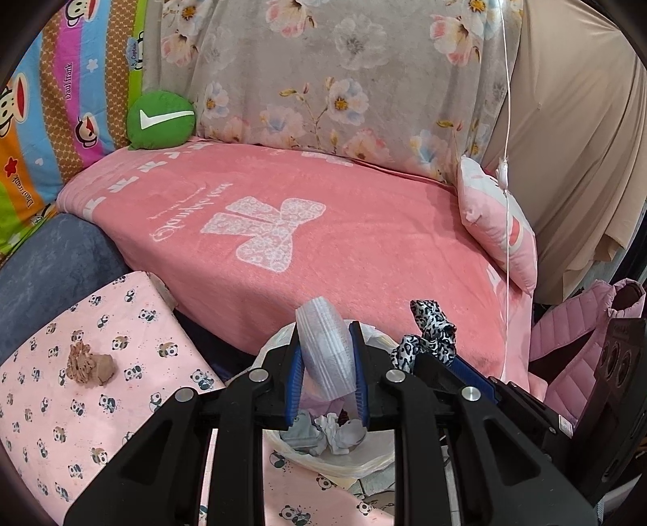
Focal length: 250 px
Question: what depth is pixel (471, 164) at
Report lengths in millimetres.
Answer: 685

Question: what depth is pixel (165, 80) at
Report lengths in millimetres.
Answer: 723

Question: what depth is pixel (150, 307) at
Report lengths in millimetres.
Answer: 358

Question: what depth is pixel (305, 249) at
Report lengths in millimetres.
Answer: 481

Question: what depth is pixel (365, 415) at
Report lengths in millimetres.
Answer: 65

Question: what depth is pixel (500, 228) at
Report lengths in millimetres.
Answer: 521

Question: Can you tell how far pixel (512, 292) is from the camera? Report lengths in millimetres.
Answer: 625

